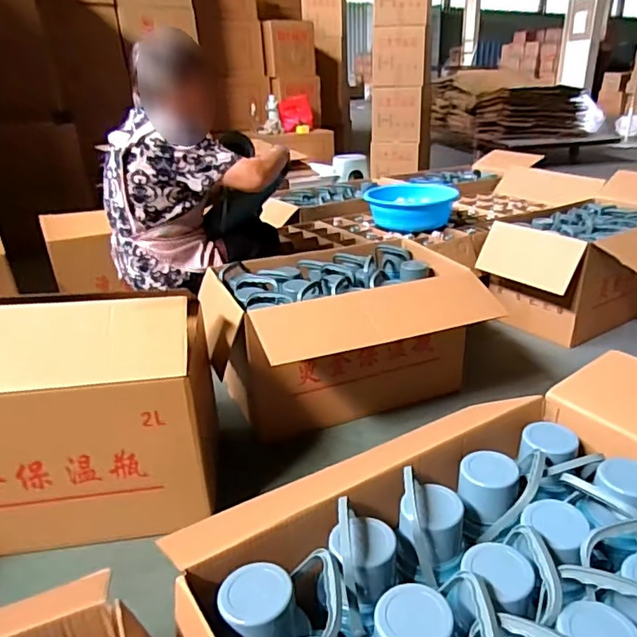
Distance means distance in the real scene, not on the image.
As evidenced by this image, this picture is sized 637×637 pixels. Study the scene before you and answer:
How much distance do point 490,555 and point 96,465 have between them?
2.697ft

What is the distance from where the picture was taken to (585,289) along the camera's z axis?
73.57 inches

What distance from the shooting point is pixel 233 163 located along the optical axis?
1622 millimetres

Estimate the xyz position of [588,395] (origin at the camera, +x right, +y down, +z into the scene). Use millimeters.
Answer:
(524, 149, 1030)

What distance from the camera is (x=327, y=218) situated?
7.922 ft

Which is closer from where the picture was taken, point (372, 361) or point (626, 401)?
point (626, 401)

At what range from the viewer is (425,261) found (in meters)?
1.75

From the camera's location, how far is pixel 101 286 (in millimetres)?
2155

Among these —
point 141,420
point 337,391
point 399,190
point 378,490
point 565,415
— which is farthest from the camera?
point 399,190

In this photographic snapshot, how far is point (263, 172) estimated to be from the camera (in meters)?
1.65

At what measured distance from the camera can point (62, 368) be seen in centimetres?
115.8

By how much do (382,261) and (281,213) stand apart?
701mm

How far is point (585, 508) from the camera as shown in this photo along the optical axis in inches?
31.22

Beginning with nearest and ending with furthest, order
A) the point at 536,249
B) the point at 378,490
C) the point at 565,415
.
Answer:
the point at 378,490 < the point at 565,415 < the point at 536,249

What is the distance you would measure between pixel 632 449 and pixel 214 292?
1.08 metres

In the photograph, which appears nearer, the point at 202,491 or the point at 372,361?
the point at 202,491

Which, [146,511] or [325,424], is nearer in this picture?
[146,511]

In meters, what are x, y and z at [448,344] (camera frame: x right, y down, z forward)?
(0.389, 0.078, 1.626)

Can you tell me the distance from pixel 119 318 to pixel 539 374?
4.824ft

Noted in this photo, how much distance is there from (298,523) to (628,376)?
689 millimetres

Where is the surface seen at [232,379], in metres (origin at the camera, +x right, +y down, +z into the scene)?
(-0.270, 0.195, 1.752)

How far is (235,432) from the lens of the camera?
4.876ft

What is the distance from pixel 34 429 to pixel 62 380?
10.6cm
